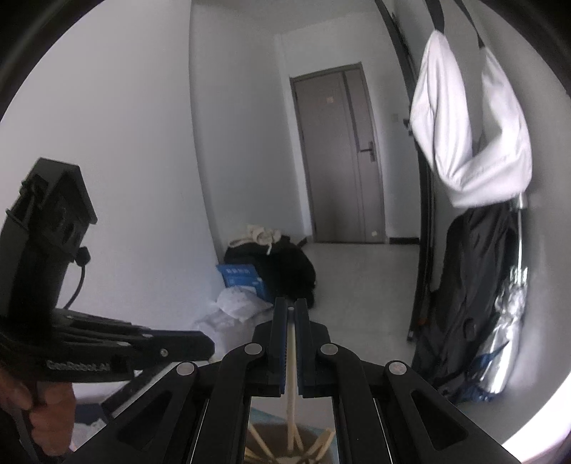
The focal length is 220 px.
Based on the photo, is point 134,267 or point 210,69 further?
point 210,69

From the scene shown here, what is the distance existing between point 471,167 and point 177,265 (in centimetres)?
124.1

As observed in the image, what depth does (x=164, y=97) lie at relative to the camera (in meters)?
0.87

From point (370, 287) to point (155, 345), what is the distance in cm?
154.7

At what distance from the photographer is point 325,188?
2.39 metres

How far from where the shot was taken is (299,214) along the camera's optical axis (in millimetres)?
2464

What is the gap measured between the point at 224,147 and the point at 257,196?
0.51m

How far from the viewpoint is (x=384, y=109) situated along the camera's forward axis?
69.36 inches

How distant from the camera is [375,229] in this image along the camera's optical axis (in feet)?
7.51

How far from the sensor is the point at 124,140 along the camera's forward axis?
73.5 centimetres

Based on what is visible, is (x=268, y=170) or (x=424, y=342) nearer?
(x=424, y=342)

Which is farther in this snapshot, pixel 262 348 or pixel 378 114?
pixel 378 114

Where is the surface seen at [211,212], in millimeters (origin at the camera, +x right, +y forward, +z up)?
(-505, 1323, 224)

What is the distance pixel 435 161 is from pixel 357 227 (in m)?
2.20

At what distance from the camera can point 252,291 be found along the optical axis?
1.32 meters

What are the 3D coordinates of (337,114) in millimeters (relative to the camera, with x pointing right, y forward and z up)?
(491, 2016, 1423)

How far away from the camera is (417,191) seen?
1.91 meters

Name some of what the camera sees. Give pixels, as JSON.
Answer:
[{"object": "holder", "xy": [285, 445]}]
